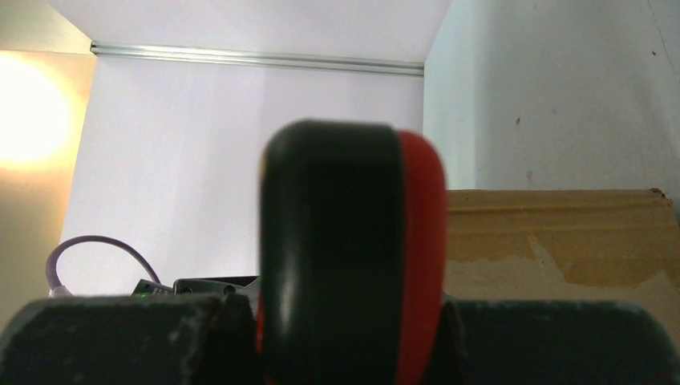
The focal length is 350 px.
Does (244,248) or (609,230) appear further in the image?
(244,248)

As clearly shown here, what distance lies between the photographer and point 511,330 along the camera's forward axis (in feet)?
0.106

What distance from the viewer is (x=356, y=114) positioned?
970 millimetres

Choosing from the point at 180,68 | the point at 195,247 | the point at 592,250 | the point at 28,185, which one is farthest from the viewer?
the point at 28,185

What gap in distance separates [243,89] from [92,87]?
42.6cm

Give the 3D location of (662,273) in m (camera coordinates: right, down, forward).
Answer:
(0.176, 0.045, 0.188)

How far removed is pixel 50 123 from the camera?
1.250 metres

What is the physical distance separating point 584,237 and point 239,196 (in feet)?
2.776

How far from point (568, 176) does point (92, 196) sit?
1.069 m

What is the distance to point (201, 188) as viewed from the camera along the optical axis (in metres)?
0.929

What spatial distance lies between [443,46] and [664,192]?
63.1cm

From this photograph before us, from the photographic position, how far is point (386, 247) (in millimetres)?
47

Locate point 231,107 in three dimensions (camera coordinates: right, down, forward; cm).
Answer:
(-31.4, -23.9, 96.6)

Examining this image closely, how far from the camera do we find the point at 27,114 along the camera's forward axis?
1.262m

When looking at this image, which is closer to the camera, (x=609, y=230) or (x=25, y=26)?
(x=609, y=230)

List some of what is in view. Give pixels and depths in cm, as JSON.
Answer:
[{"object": "knife", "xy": [341, 241], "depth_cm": 4.6}]

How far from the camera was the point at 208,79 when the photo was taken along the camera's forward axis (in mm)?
977

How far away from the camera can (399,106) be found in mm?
976
